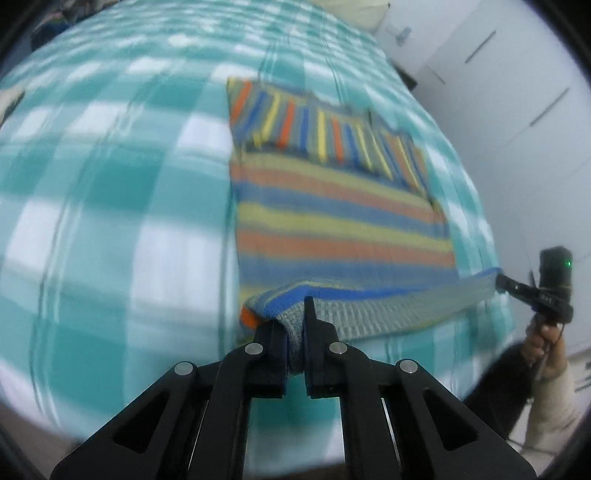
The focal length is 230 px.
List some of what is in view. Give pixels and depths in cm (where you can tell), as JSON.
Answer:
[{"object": "striped sweater", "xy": [344, 207], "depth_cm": 25.5}, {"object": "hem", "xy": [388, 307]}, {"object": "teal checked bedspread", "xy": [111, 185], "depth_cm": 16.0}]

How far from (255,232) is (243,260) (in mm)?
28

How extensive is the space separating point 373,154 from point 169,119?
30.3 centimetres

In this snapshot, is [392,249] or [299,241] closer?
[299,241]

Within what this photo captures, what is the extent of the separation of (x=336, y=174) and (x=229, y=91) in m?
0.202

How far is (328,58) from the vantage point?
516mm

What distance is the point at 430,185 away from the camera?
382 millimetres

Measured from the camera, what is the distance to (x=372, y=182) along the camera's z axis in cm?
29.8

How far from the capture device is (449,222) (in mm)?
358

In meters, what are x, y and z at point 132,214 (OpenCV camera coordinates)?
(-0.138, -0.027, 0.160)

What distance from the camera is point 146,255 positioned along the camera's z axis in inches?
6.08

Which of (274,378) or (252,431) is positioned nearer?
(274,378)

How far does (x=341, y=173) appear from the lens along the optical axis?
0.279 metres

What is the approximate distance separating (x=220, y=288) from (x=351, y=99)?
0.454 m

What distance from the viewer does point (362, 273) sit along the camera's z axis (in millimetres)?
226

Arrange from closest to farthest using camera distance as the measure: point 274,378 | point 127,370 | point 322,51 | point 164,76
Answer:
point 274,378 → point 127,370 → point 164,76 → point 322,51

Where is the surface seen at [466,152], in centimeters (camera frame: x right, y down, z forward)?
(114.5, -61.1, 107.1)

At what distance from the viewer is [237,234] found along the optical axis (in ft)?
0.629
